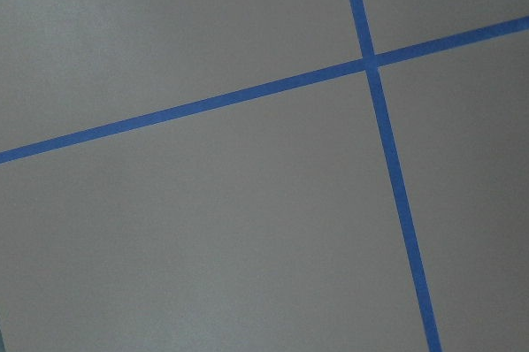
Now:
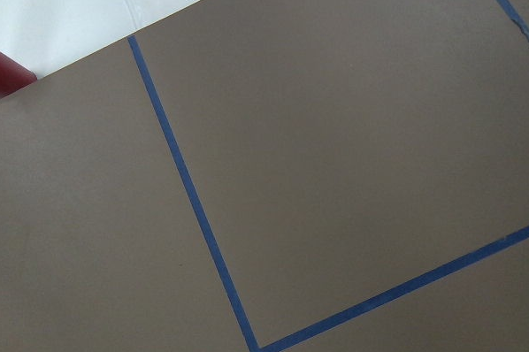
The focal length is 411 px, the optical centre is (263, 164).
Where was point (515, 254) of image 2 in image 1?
out of view
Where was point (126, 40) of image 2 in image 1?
out of view
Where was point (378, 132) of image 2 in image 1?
out of view
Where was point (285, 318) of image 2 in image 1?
[412, 27]
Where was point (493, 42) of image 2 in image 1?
out of view
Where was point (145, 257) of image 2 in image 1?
out of view
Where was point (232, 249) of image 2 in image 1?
out of view
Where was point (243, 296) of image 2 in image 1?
out of view
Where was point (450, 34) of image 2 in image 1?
out of view
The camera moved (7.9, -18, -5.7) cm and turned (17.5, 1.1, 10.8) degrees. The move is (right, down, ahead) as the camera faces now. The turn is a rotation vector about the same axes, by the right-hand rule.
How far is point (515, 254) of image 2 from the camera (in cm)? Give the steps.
In image 1: out of view, so can't triangulate
Depth: about 39.4 cm
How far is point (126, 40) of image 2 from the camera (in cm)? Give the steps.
In image 1: out of view, so can't triangulate
Depth: about 51.5 cm
